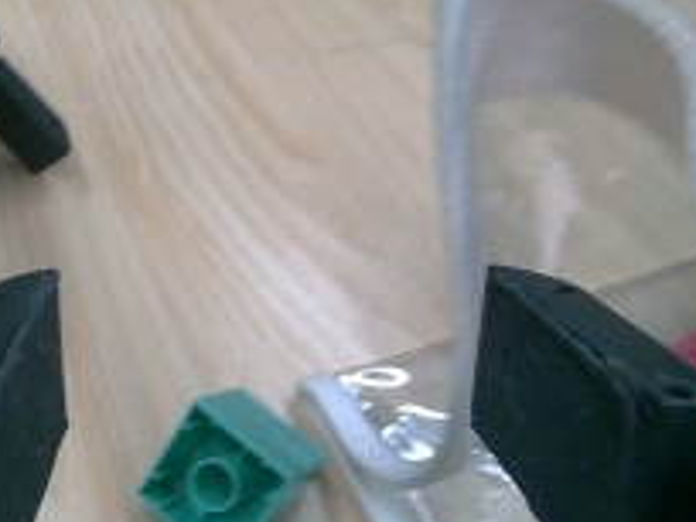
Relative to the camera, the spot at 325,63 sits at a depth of 344 millimetres.
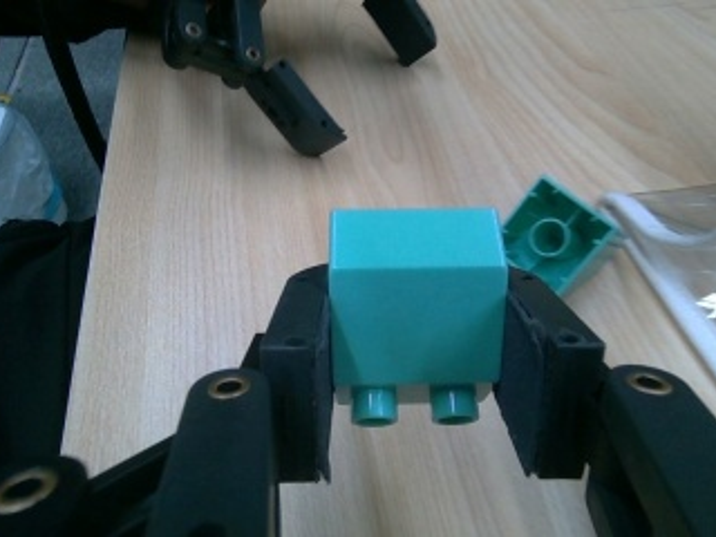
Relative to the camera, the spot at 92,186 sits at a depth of 1108 millimetres.
